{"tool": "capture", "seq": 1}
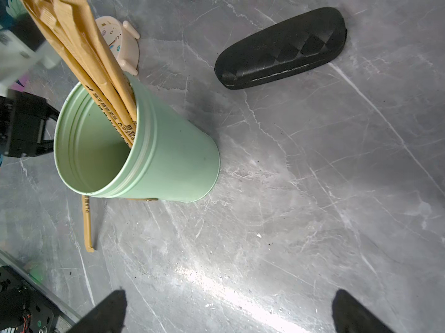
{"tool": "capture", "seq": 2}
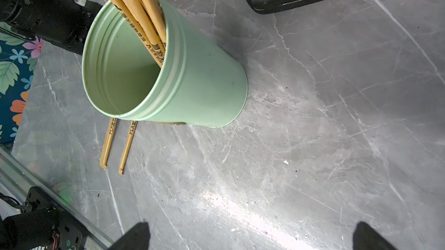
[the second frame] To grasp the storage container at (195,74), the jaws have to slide left.
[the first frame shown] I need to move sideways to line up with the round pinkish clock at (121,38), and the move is 177 mm left.
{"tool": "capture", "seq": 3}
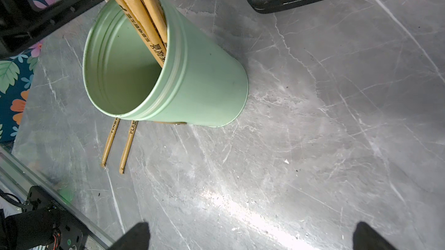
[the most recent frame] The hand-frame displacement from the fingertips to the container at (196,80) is 45 mm left, 31 mm up and 122 mm forward.
